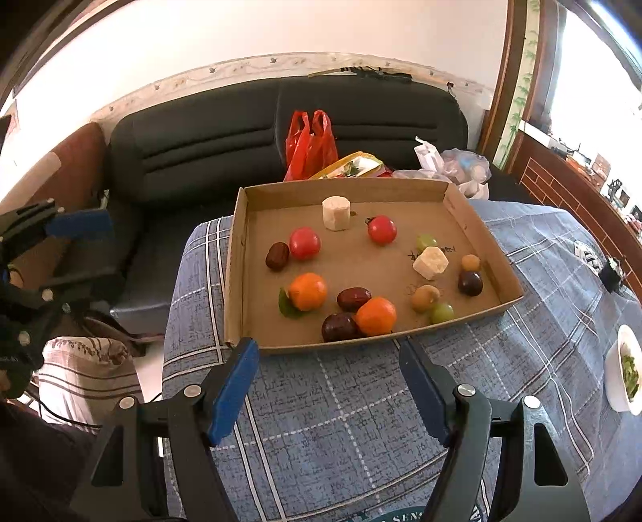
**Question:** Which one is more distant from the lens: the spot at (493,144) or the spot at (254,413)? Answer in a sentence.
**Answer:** My answer is the spot at (493,144).

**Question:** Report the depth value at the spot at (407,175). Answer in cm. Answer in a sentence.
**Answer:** It's roughly 83.9cm from the lens.

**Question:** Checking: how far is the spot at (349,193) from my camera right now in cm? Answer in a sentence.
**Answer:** It's 31.8cm away.

